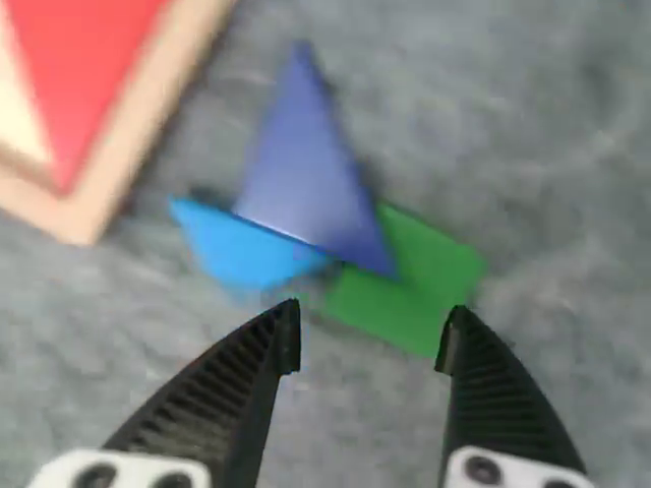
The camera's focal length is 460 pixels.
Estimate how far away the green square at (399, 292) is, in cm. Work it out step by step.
True size ≈ 3.5 cm
Endpoints: (376, 336), (433, 229)
Size in the image = √((433 - 376)² + (336 - 229)²) = 121 px
Distance = focal length × true size / size in the image = 460 × 3.5 / 121 = 13.3 cm
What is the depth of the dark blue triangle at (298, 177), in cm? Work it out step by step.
True size ≈ 3.3 cm
Endpoints: (236, 202), (352, 157)
Size in the image = √((352 - 236)² + (202 - 157)²) = 124 px
Distance = focal length × true size / size in the image = 460 × 3.3 / 124 = 12.2 cm
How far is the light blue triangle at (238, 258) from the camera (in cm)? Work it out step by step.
True size ≈ 1.9 cm
Endpoints: (228, 285), (253, 223)
Size in the image = √((253 - 228)² + (285 - 223)²) = 67 px
Distance = focal length × true size / size in the image = 460 × 1.9 / 67 = 13.0 cm
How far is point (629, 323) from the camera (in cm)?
14.4
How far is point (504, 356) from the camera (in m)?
0.101
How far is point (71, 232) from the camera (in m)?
0.122
